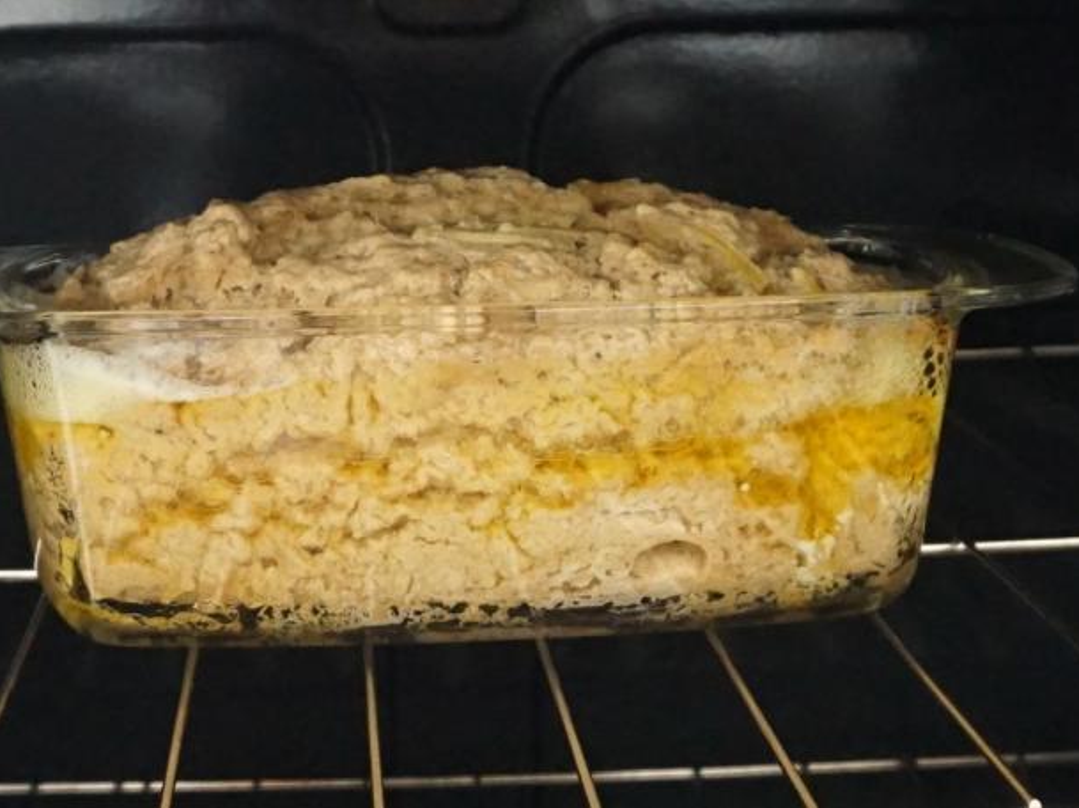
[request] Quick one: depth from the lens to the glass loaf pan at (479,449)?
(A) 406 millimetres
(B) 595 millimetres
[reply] (B)
